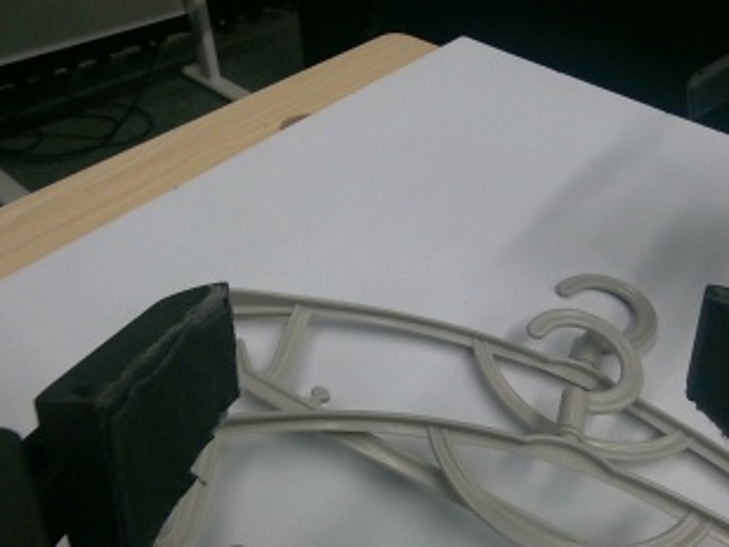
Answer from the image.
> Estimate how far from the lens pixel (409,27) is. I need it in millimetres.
1193 mm
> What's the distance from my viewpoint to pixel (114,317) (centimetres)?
30.5 cm
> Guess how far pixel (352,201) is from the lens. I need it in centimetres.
38.1 cm
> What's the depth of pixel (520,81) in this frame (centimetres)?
51.6 cm
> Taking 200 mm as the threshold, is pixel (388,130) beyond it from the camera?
Yes
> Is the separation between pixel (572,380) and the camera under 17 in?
Yes
